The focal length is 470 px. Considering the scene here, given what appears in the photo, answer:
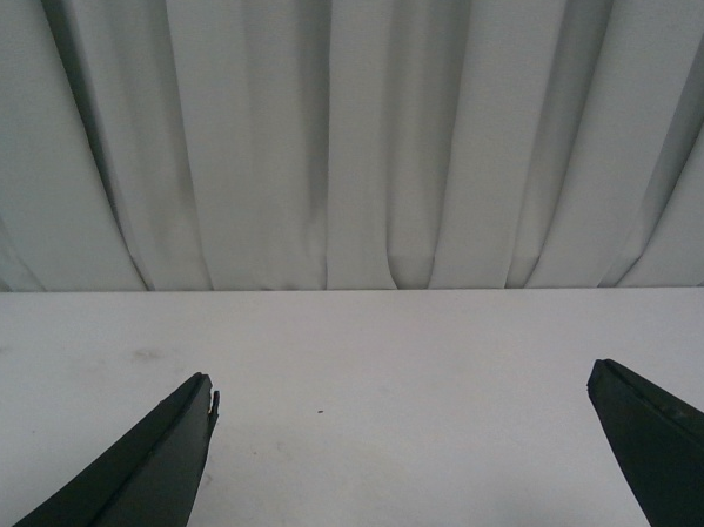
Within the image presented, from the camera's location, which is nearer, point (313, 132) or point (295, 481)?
point (295, 481)

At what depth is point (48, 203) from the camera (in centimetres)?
50.9

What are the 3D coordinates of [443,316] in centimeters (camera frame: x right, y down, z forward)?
(10.6, 6.1, 54.2)

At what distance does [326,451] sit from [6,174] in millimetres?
438

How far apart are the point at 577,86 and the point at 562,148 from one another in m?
0.062

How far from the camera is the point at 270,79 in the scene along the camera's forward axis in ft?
1.457

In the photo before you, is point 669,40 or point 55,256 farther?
point 55,256

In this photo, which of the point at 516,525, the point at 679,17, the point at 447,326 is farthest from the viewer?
the point at 447,326

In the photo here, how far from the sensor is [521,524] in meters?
0.329

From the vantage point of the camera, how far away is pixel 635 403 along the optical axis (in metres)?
0.081

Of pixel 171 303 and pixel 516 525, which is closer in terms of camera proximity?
pixel 516 525

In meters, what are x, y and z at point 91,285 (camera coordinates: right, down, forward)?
(-0.331, 0.028, 0.585)

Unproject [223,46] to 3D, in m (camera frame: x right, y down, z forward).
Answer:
(-0.116, -0.198, 0.424)

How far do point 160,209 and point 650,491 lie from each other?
1.733 feet

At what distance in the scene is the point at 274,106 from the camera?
45.8cm

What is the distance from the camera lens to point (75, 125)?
46.5 centimetres

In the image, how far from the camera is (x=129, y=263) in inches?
22.26

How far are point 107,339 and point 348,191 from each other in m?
0.310

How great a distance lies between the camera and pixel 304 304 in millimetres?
562

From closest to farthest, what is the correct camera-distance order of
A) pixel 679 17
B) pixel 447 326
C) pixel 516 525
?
pixel 516 525, pixel 679 17, pixel 447 326

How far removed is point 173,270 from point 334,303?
0.666 feet

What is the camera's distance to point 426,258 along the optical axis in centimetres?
56.7

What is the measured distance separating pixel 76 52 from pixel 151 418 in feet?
1.550
